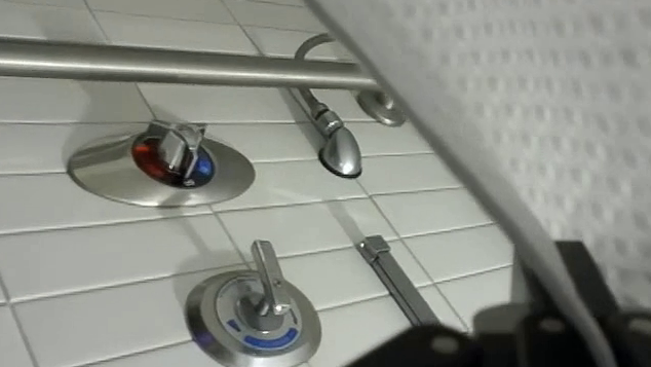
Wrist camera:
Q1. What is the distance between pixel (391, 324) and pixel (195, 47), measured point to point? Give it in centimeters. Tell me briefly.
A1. Close to 48.7 cm.

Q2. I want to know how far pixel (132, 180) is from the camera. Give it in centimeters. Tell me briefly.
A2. Close to 79.4 cm.

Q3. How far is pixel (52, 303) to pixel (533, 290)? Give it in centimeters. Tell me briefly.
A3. About 58.9 cm, straight-line.

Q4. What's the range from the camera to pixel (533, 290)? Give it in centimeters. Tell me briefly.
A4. 14.1 cm or so.

